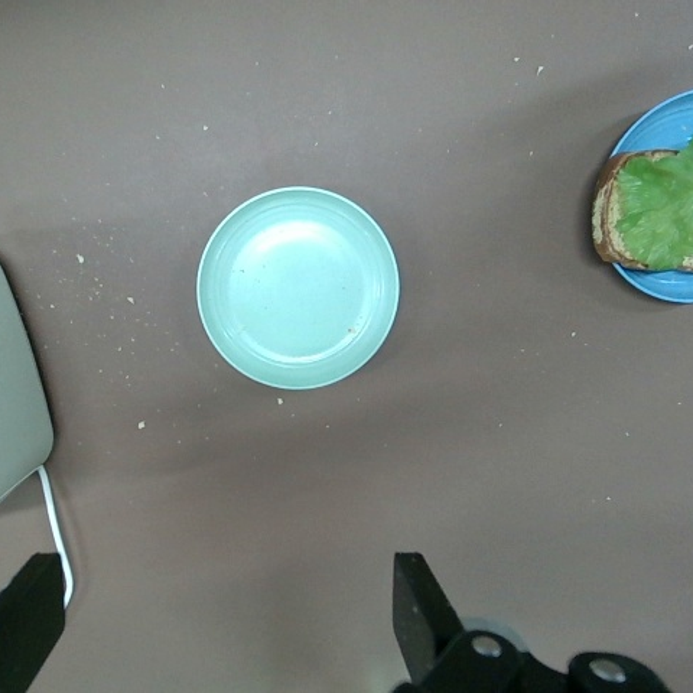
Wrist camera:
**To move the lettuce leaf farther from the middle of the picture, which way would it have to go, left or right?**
Right

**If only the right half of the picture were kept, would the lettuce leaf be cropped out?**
No

